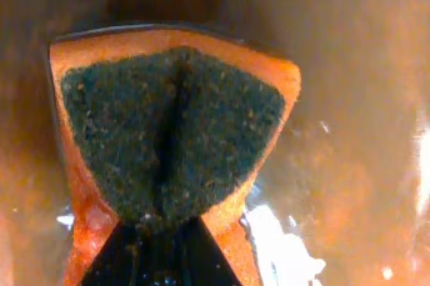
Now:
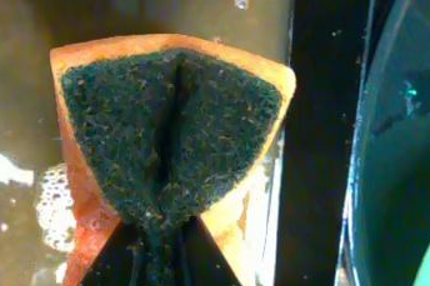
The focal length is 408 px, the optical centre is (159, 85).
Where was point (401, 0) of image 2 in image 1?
out of view
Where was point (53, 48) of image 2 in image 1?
hidden
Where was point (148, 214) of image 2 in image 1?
moved
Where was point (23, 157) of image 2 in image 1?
hidden
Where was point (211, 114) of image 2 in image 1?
moved
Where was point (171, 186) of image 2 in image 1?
moved
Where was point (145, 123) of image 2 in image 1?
moved
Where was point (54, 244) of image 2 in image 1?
out of view
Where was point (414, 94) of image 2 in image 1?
out of view
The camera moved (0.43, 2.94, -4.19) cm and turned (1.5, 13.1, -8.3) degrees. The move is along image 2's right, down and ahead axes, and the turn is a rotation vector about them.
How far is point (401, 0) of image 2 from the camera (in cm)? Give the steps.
In image 1: out of view, so can't triangulate
Estimated depth: about 15.5 cm
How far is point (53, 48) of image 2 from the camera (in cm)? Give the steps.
In image 1: hidden, so can't triangulate
Estimated depth: about 14.5 cm
